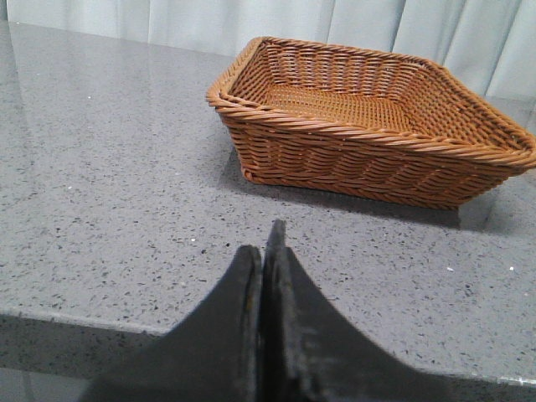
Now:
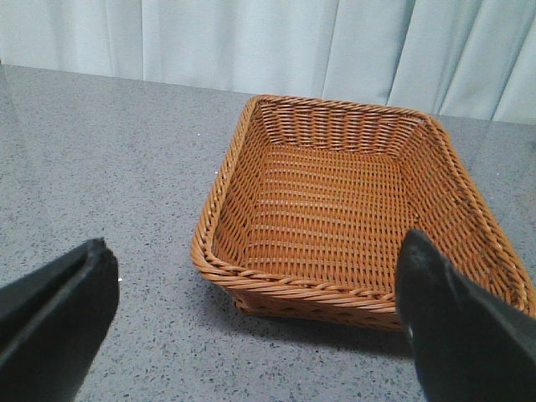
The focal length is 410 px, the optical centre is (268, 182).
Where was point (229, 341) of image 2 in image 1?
[239, 198]
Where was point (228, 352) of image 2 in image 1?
[239, 204]
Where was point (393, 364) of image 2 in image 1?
[405, 225]
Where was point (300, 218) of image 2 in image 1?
hidden
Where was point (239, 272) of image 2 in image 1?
[255, 107]
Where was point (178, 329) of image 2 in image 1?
[188, 186]
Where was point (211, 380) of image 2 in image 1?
[223, 219]
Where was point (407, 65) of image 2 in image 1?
[405, 35]
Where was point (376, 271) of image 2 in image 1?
hidden
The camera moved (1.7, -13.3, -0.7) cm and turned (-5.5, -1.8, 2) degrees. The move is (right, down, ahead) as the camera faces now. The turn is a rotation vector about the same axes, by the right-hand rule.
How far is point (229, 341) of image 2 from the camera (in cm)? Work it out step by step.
Match in image 1: (239, 198)
Lens distortion: small
Corrected for the turn = (239, 198) rotated by (5.5, 1.8, -2) degrees = (252, 159)
Shift in y = 159 - 341 = -182 px
Pixels from centre = 159 - 182 = -23 px
Depth = (focal length · move down - pixels from centre · move ahead) / shift = (410 · (-13.3) - (-23) · (-0.7)) / (-182) = (-5453 - 16.1) / (-182) = -5469.1 / (-182) = 30.1 cm
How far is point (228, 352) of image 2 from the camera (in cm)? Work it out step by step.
Match in image 1: (239, 204)
Lens distortion: small
Corrected for the turn = (239, 204) rotated by (5.5, 1.8, -2) degrees = (252, 165)
Shift in y = 165 - 352 = -187 px
Pixels from centre = 165 - 182 = -17 px
Depth = (focal length · move down - pixels from centre · move ahead) / shift = (410 · (-13.3) - (-17) · (-0.7)) / (-187) = (-5453 - 11.9) / (-187) = -5464.9 / (-187) = 29.2 cm
